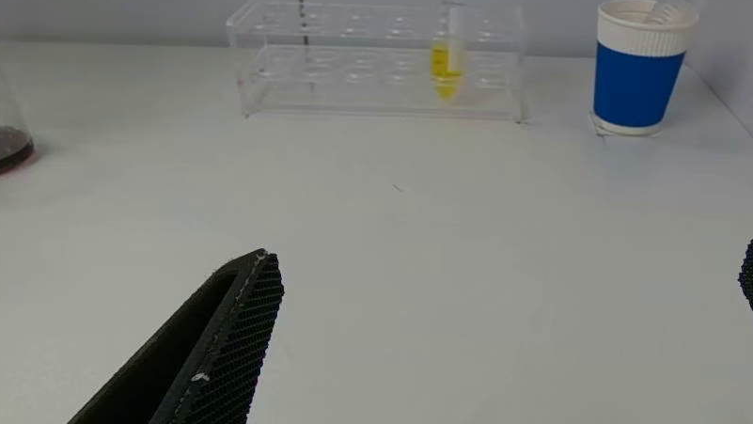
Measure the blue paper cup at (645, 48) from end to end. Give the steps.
Physical size ~ 11.0 cm
Endpoints: (638, 134), (649, 0)
Apparent size = sqrt((649 - 638)**2 + (134 - 0)**2) = 134 px
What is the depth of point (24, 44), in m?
0.644
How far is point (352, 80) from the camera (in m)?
0.534
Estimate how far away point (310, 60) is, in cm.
58.2
